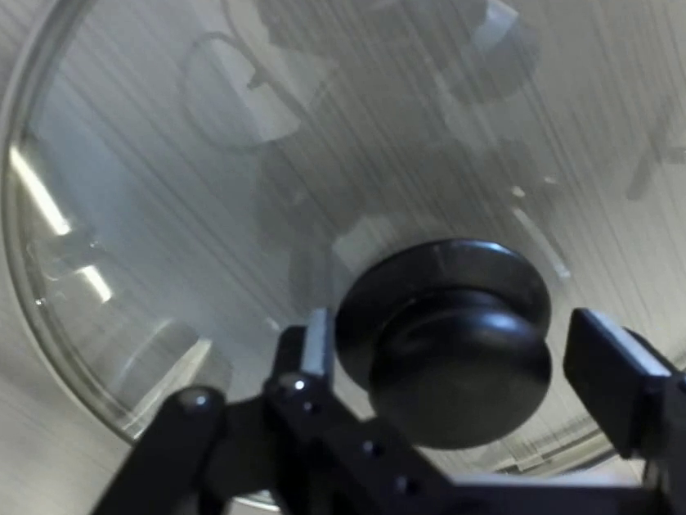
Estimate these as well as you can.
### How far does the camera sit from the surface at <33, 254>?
Roughly 18.1 cm.

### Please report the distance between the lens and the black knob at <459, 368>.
Roughly 15.2 cm.

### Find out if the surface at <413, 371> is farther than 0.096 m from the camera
Yes.

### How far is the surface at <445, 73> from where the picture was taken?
Roughly 15.8 cm.

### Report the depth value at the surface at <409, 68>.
Roughly 15.7 cm.

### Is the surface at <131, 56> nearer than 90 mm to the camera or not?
No.

